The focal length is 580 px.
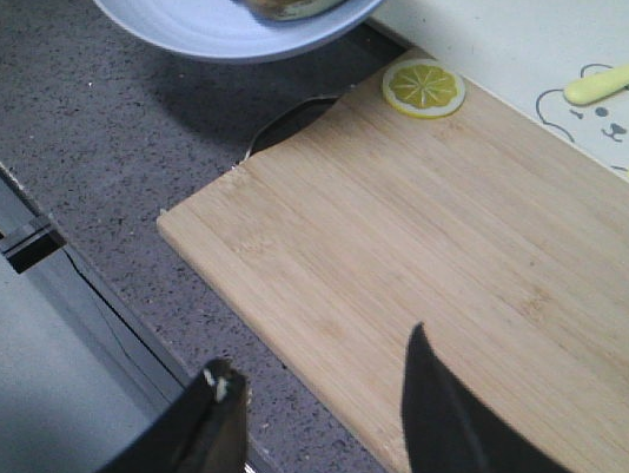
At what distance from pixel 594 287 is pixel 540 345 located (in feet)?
0.173

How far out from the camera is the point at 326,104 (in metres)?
0.420

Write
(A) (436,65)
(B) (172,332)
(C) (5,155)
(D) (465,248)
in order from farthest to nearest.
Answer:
(A) (436,65) > (C) (5,155) > (D) (465,248) > (B) (172,332)

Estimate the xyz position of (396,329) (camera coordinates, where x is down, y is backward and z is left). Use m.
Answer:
(0.050, -0.311, -0.044)

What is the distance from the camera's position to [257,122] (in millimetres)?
409

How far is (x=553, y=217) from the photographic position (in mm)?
358

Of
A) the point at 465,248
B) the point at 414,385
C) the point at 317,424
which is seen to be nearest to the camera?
the point at 414,385

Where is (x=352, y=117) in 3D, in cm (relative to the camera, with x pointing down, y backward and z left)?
(-8.1, -39.6, -2.6)

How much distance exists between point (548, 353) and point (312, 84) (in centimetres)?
24.9

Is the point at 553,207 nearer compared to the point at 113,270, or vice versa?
the point at 113,270

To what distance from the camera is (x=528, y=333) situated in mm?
313

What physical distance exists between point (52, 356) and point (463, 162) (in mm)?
1077

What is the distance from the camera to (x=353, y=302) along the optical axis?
1.048 feet

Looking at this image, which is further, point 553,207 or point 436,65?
point 436,65

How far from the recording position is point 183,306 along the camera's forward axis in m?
0.328

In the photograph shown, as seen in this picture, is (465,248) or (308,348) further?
(465,248)

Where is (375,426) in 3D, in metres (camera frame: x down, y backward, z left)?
(0.092, -0.283, -0.029)

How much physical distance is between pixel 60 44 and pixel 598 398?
1.414 feet

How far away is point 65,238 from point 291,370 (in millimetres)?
160

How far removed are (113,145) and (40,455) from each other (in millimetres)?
924

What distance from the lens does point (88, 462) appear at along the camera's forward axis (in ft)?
3.567

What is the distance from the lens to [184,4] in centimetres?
40.3

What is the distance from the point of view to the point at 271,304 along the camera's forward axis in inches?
12.45
